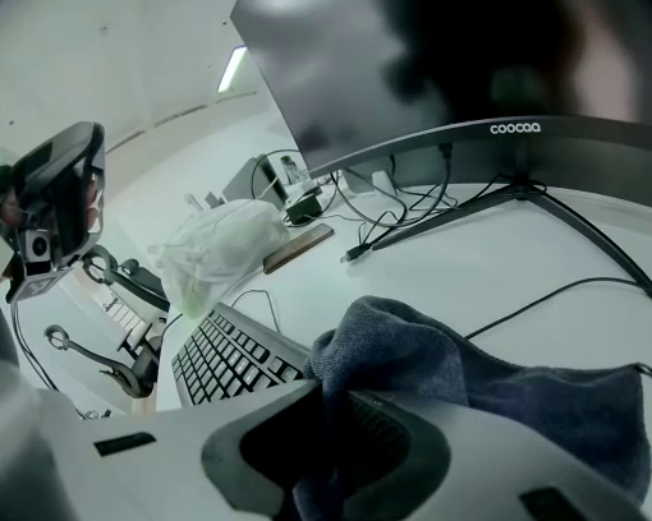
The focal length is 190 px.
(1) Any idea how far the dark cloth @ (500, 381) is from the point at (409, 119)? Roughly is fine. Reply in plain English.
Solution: Approximately 25 cm.
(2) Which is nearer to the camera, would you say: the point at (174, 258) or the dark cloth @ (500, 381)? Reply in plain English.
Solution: The closer one is the dark cloth @ (500, 381).
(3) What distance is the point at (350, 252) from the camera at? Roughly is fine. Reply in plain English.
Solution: Looks like 25 cm.
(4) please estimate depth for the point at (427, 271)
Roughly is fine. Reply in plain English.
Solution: Looks like 18 cm.
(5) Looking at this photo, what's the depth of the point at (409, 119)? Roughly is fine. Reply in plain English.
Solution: Its depth is about 17 cm.
